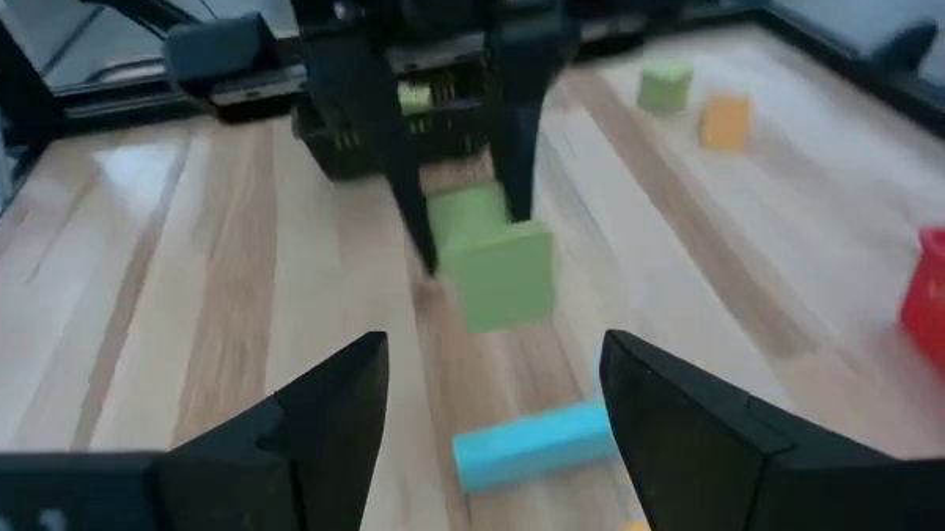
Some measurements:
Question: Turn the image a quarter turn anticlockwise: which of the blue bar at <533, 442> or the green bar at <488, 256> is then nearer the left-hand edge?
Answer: the green bar

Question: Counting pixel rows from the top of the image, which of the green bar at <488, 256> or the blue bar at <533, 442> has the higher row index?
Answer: the blue bar

